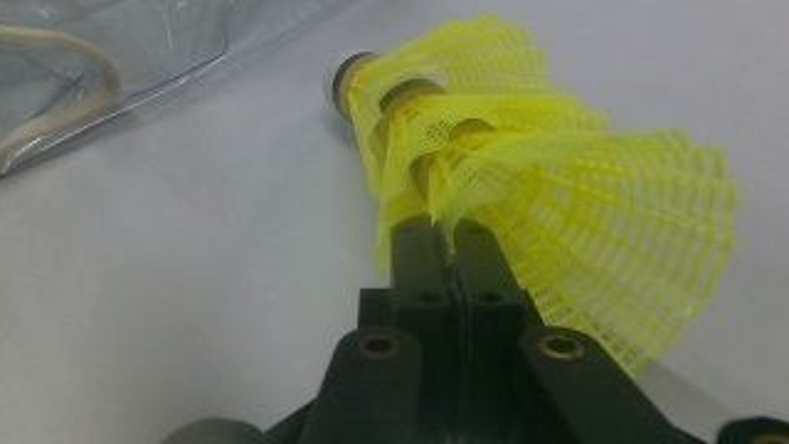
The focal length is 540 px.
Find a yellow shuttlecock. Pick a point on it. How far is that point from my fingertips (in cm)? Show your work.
Where the fingertips would meet: at (430, 267), depth: about 11.2 cm
Yellow shuttlecock: at (605, 205), depth: about 14.5 cm
Forward = object depth - fingertip depth = 14.5 - 11.2 = 3.3 cm
Right of the fingertips: about 5.0 cm
Down from the fingertips: about -1.4 cm
Straight-line distance = sqrt(forward^2 + right^2 + down^2) = sqrt(3.3^2 + 5.0^2 + (-1.4)^2) = 6.2 cm
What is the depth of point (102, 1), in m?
0.30
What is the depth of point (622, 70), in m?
0.20
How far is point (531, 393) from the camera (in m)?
0.07
